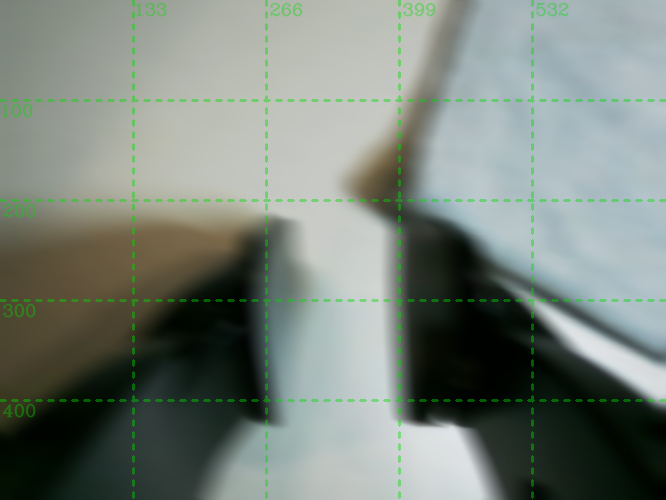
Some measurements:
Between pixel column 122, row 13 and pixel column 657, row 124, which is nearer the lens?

pixel column 122, row 13

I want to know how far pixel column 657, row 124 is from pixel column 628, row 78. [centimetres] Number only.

2.2

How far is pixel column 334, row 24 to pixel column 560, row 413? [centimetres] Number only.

13.5

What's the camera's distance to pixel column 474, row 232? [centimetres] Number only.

15.3

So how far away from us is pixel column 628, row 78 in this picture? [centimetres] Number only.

19.0

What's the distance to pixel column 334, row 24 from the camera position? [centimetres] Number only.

15.7

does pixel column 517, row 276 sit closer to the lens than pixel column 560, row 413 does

nope

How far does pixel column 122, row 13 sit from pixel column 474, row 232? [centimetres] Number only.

11.9

